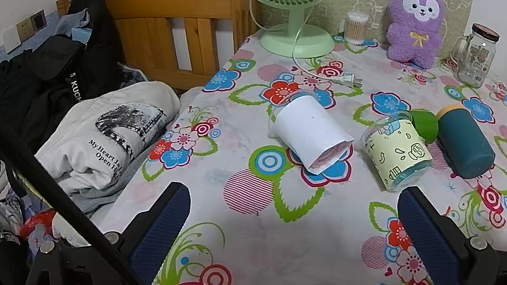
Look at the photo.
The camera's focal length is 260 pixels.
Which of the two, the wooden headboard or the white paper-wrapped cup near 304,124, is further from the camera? wooden headboard
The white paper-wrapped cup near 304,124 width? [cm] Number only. 6.1
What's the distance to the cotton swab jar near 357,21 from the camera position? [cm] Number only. 58.4
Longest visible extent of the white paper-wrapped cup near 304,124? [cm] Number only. 9.7
